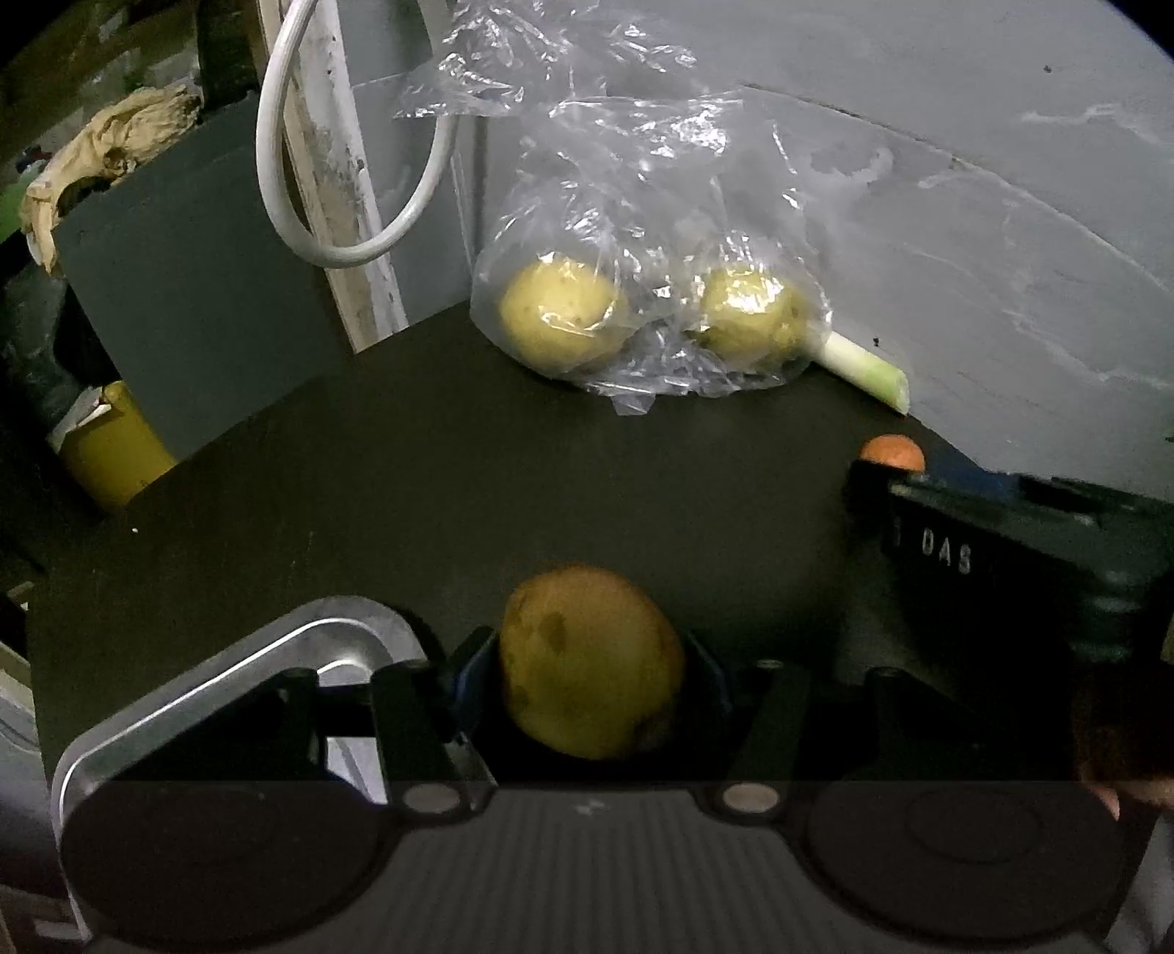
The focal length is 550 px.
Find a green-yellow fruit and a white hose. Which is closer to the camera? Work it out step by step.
Green-yellow fruit: at (593, 664), depth ≈ 13.0 cm
White hose: at (332, 256), depth ≈ 37.4 cm
Depths: 13.0 < 37.4
Closer: green-yellow fruit
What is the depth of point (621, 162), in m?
0.195
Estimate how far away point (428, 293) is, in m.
0.585
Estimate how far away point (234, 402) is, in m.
0.859
